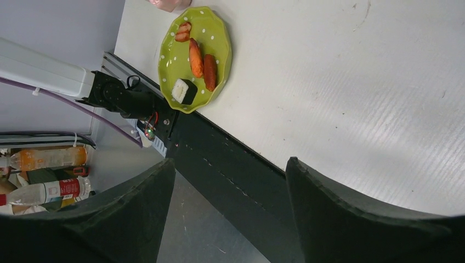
claw tip to the sushi roll distance ... 12.5 inches.
hand lateral shift for the green dotted plate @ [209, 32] ... Left 1.7 inches.
forward gap from the jaw tips along the approach axis to the green dotted plate ... 13.2 inches.
